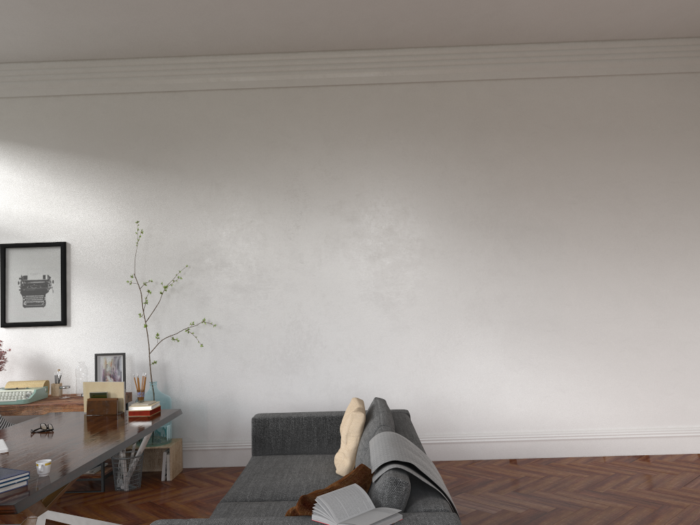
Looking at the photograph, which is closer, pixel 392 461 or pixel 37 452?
pixel 392 461

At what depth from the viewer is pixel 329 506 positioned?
2326 millimetres

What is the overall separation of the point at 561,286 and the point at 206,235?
3469 mm

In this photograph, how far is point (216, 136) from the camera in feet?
19.5

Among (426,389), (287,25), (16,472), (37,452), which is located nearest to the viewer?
(16,472)

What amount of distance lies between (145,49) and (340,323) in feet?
10.5

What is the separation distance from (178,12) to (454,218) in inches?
121

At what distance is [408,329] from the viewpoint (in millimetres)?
5825

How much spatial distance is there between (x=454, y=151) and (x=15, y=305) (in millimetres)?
4516

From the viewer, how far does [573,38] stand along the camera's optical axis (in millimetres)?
5848

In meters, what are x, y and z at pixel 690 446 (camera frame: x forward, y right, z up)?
(5.72, 3.21, -1.61)

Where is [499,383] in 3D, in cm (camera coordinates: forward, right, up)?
(579, 143, -103)

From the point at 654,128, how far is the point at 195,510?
212 inches

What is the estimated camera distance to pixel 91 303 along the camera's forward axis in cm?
588

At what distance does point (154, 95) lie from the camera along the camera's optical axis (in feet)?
19.6

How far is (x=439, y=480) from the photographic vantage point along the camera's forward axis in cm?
285

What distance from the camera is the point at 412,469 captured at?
106 inches

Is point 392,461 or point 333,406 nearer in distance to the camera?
point 392,461

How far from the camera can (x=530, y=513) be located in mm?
4244

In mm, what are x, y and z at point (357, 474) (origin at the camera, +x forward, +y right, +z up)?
(2689, 35, -883)

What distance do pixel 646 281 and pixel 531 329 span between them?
120 centimetres

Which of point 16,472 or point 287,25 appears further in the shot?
point 287,25

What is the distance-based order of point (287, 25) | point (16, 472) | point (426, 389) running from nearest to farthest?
point (16, 472), point (287, 25), point (426, 389)
